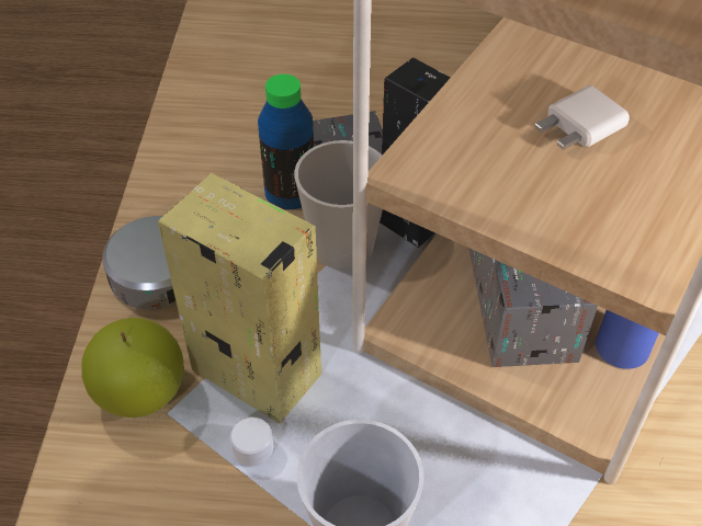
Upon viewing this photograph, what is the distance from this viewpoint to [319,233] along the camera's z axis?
0.792 metres

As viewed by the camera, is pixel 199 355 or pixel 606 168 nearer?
pixel 606 168

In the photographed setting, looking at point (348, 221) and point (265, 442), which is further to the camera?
point (348, 221)

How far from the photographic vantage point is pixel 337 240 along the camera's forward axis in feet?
2.594

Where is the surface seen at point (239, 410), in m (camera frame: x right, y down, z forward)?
(-0.088, 0.116, 0.735)

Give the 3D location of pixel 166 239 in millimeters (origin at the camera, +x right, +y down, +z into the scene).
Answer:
(-125, -16, 633)

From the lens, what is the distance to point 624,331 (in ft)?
2.315

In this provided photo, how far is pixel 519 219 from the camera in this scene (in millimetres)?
601

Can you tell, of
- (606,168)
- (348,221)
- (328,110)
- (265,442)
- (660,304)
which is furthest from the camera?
(328,110)

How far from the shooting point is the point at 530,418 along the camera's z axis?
71.0 centimetres

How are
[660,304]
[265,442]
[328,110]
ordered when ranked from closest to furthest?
[660,304], [265,442], [328,110]

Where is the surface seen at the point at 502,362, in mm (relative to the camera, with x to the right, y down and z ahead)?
(120, 78, 735)

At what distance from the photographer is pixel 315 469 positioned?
63.3 centimetres

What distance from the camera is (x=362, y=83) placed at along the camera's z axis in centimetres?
55.5

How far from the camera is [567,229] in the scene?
59.5cm

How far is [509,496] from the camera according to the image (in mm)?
688

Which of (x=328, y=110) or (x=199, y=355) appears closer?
(x=199, y=355)

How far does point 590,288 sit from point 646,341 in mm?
166

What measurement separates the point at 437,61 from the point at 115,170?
37.56 inches

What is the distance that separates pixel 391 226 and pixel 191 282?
25.4 centimetres

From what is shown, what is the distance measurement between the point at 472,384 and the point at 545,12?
0.349 meters

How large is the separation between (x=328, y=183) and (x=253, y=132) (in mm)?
158

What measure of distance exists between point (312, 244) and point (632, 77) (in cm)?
27.5
